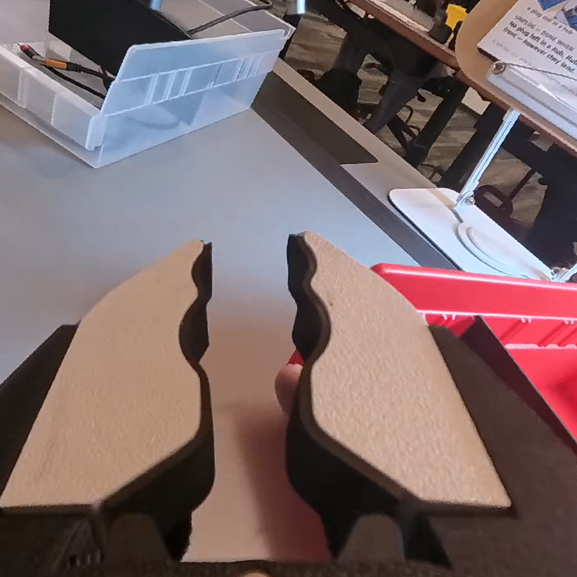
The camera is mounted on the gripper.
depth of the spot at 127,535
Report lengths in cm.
about 5.8cm

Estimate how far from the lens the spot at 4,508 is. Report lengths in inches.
about 2.4in

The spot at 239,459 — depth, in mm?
about 236mm

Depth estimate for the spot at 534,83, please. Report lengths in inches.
about 17.1in

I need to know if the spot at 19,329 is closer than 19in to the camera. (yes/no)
yes

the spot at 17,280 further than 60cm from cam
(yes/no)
no

